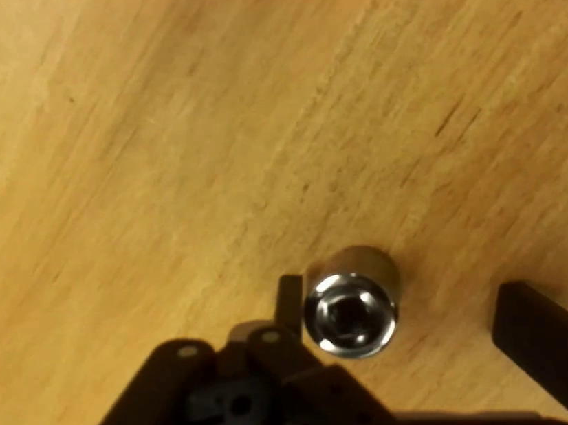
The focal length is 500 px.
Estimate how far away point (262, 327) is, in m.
0.124
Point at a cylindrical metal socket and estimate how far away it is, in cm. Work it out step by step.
Location: (352, 299)
Opposite edges: (345, 357), (357, 246)
Size in pixels = √((357 − 345)² + (357 − 246)²) = 112 px
Actual size ≈ 3.5 cm
Distance from the camera = focal length × actual size ÷ size in pixels = 500 × 3.5 ÷ 112 = 15.6 cm
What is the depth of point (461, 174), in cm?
15.1
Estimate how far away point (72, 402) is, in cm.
20.9
